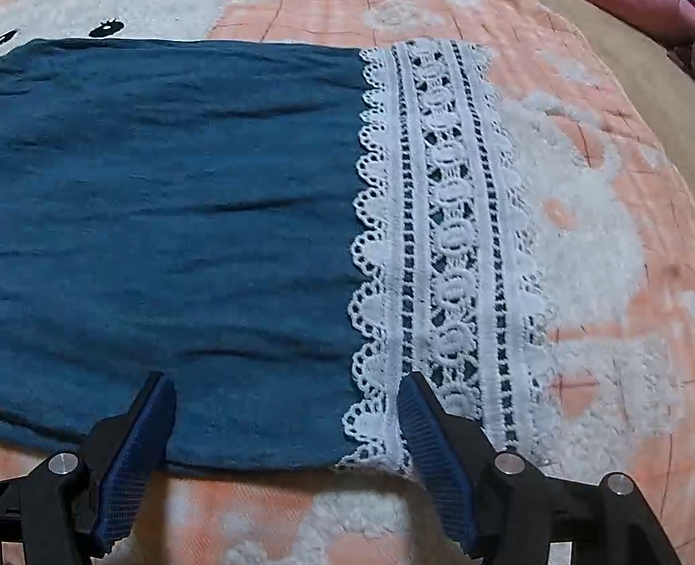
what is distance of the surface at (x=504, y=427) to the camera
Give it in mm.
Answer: 109 millimetres.
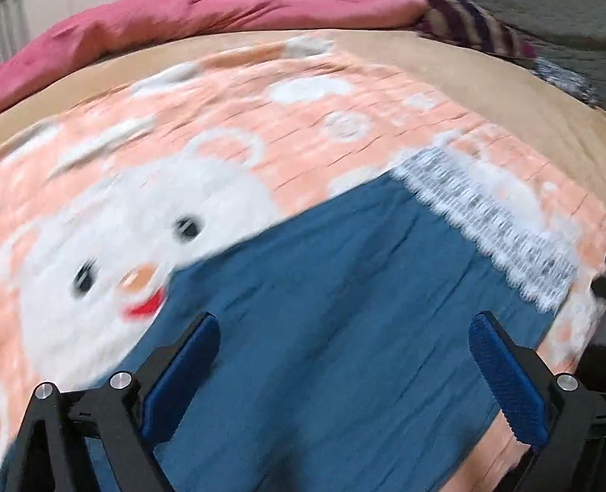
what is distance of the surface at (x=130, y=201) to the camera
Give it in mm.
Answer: 296 millimetres.
